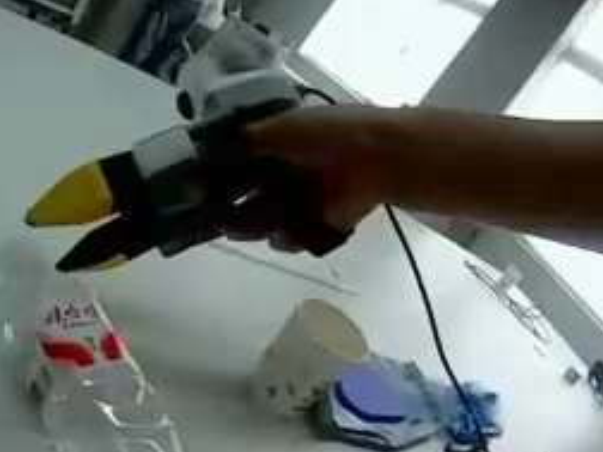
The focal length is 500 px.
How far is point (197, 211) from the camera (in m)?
0.296
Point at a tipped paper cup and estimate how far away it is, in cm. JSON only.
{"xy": [307, 355], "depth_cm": 35.3}
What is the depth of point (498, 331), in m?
1.113
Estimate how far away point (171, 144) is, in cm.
27.8
